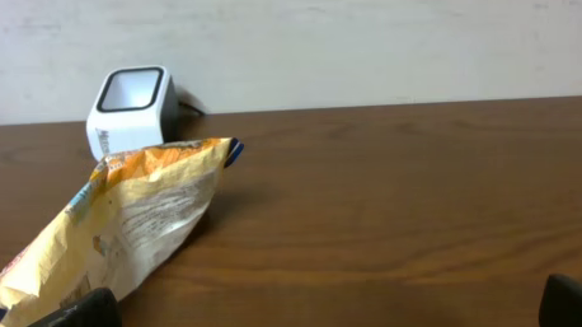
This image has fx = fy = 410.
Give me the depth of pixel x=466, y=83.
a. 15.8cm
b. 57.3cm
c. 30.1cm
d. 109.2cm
b.
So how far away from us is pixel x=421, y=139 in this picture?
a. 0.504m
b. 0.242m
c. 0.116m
a.
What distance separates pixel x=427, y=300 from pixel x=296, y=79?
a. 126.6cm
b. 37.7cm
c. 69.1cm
b.
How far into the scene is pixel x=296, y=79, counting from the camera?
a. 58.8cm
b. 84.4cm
a.
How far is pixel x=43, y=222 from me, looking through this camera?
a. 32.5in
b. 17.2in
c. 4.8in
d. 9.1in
b.
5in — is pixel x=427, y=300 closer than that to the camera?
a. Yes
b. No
b.
